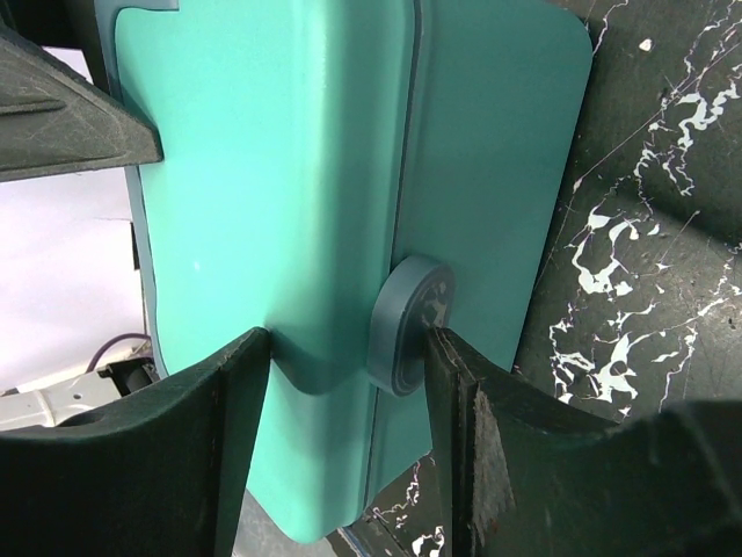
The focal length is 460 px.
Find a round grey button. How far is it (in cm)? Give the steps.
Position in the image: (406, 326)
Edges: (379, 388), (433, 259)
Apparent size = √((433 − 379)² + (388 − 259)²) = 140 px
Real size ≈ 4.5 cm
Distance from the camera = focal length × real size / apparent size = 460 × 4.5 / 140 = 14.8 cm
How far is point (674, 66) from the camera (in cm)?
17.6
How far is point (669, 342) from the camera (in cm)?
20.4
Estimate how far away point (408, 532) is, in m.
0.395
